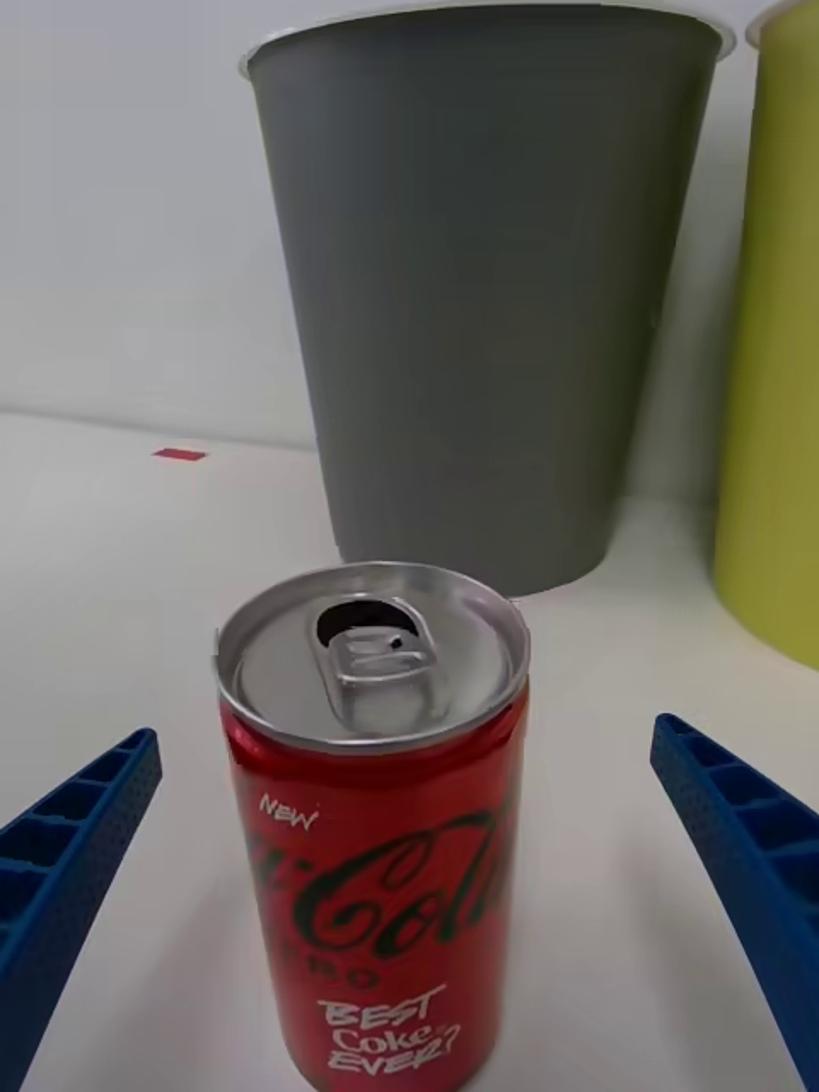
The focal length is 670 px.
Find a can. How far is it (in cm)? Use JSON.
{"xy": [376, 821], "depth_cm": 9.5}
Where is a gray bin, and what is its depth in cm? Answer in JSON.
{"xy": [480, 289], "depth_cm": 25.1}
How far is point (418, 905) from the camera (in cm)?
10.4
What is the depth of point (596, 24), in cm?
20.7
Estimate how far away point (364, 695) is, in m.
0.102
